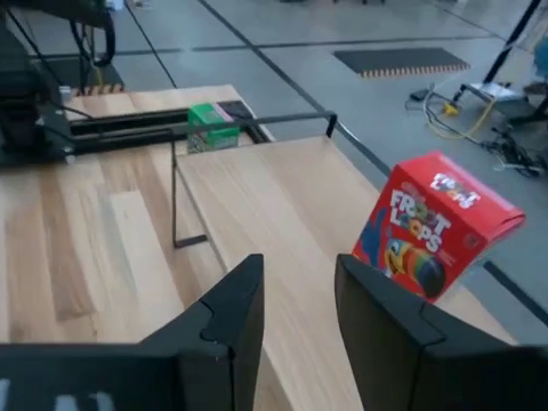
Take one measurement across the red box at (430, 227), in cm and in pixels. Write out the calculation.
Physical size ≈ 7.0 cm
Edge pixels: (382, 193), (474, 258)
Size in pixels = √((474 - 382)² + (258 - 193)²) = 113 px
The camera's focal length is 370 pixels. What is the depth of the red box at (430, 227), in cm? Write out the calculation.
Distance from the camera = focal length × physical size / size in pixels = 370 × 7.0 / 113 = 22.9 cm
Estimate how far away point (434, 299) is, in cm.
24.3
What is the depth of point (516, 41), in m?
2.981
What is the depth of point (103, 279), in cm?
43.9
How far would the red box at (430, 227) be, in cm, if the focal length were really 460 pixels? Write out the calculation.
Distance from the camera = focal length × physical size / size in pixels = 460 × 7.0 / 113 = 28.5 cm
